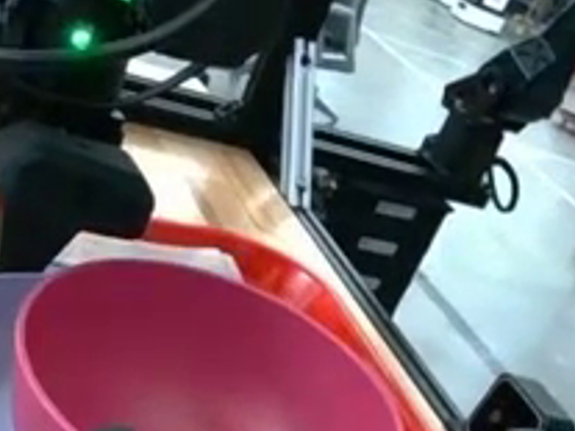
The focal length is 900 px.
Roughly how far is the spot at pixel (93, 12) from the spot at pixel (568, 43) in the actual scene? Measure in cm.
about 61.5 cm
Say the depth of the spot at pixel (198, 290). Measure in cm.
about 39.2 cm
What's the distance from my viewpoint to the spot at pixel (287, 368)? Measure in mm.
about 392 mm
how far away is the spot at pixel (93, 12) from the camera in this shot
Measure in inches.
about 15.0 in
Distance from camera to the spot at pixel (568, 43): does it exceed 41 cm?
yes
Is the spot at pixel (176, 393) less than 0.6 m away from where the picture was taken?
yes
